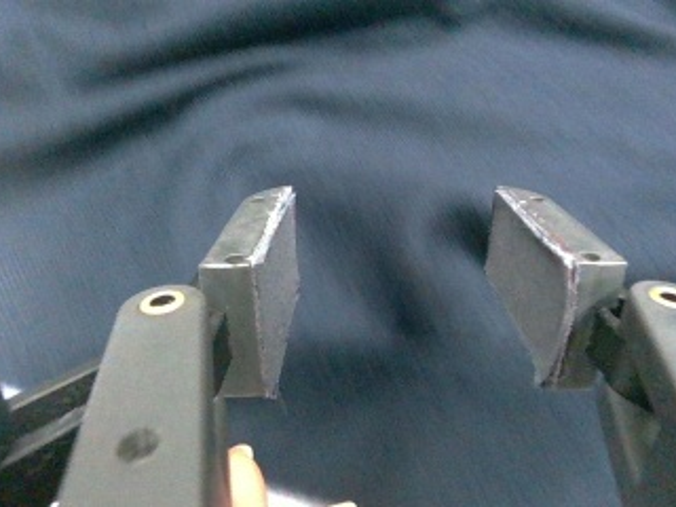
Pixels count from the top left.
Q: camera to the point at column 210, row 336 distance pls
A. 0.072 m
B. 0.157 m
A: A
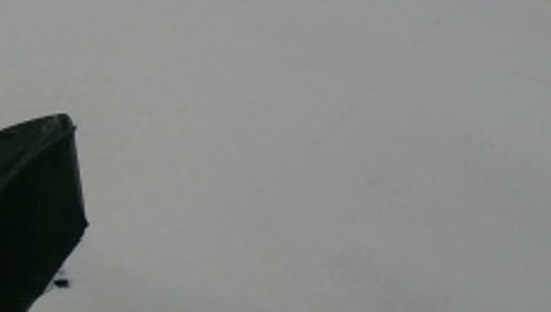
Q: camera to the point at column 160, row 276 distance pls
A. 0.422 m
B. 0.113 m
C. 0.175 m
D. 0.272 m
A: C
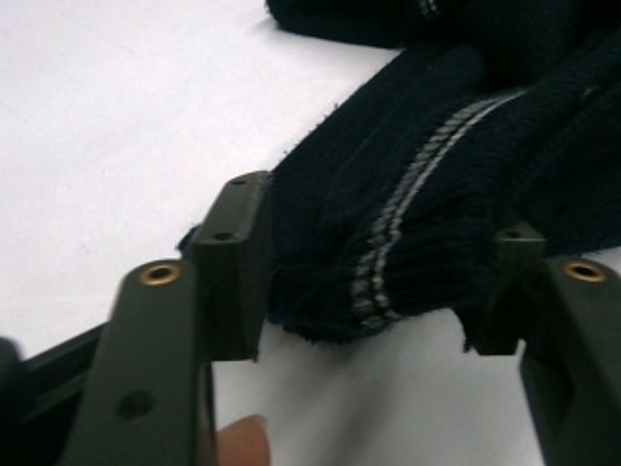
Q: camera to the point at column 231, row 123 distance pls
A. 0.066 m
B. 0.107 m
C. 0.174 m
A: C
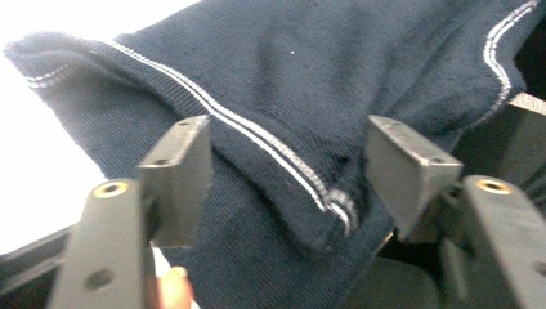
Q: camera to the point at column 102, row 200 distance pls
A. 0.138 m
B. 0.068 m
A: B
